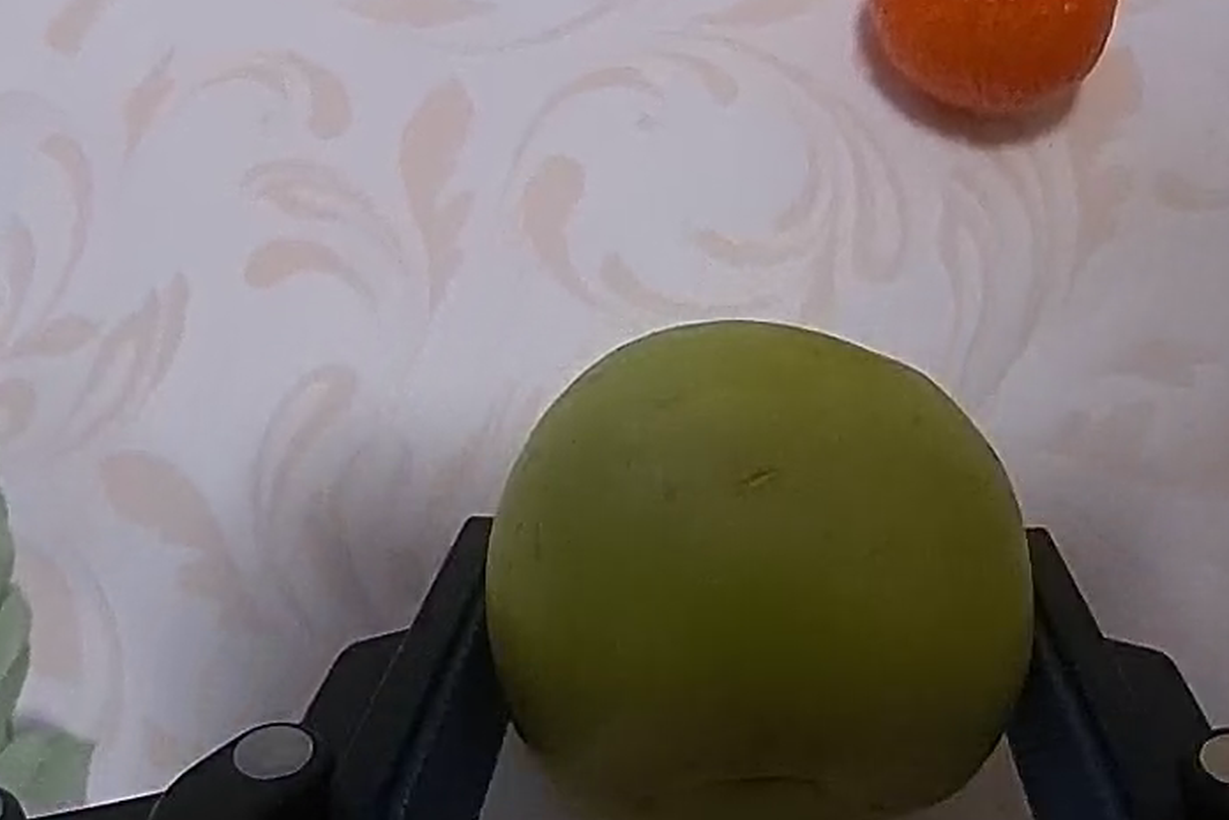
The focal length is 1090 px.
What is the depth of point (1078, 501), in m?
0.14
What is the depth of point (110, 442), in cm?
12.4
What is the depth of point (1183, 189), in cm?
16.0
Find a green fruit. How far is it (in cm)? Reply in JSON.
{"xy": [753, 573], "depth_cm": 8.2}
